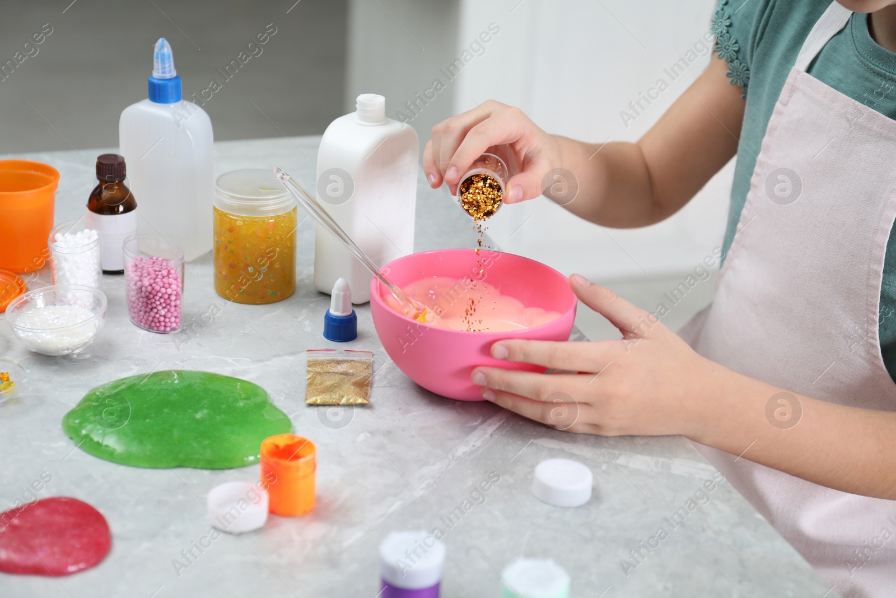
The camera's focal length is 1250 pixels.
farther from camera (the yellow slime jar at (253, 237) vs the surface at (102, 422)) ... yellow slime jar at (253, 237)
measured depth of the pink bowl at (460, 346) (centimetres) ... 80.6
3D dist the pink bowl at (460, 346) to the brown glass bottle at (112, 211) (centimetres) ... 30.7
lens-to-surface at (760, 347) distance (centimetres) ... 93.4
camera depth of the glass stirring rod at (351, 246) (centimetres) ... 89.9
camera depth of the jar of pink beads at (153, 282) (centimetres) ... 88.4
